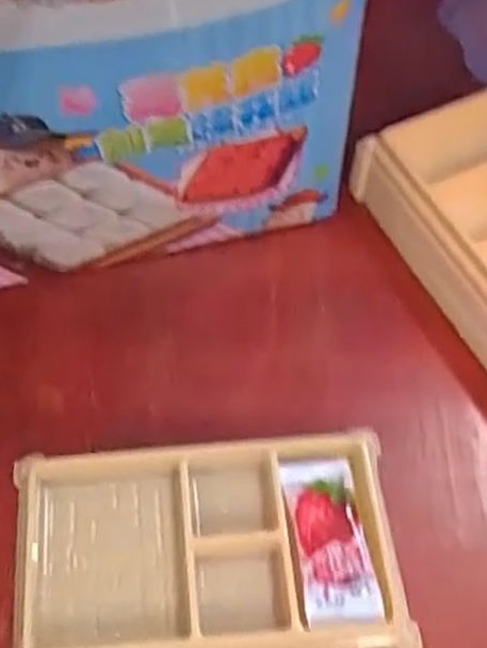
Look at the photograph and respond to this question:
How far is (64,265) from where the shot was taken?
358mm

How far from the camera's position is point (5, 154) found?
0.945 ft

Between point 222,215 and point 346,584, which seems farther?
point 222,215

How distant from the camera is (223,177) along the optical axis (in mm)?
332

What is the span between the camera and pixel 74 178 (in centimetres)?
30.7

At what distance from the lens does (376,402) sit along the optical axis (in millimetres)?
340

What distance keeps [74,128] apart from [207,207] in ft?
0.258

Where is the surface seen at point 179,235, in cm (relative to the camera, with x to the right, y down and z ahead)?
(-2.8, -3.9, 36.1)

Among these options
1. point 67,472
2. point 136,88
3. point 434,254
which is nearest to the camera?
point 136,88

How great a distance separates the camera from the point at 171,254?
0.375 m

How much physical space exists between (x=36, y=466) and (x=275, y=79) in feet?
0.556

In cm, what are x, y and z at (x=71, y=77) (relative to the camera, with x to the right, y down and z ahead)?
(-5.7, -8.1, 26.3)

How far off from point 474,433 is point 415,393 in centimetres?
2.7

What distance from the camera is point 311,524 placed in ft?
0.994

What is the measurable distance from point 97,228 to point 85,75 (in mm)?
87

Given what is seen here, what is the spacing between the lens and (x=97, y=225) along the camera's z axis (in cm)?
33.6

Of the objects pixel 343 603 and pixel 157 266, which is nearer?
pixel 343 603

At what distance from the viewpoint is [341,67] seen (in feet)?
0.999

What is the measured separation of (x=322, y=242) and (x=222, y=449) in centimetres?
11.5

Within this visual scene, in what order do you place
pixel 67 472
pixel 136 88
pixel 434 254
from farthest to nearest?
pixel 434 254
pixel 67 472
pixel 136 88

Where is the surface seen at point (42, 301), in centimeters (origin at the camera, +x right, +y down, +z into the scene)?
(-9.1, -1.0, 36.5)

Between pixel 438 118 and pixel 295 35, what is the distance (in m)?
0.111

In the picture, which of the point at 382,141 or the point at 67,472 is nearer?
the point at 67,472
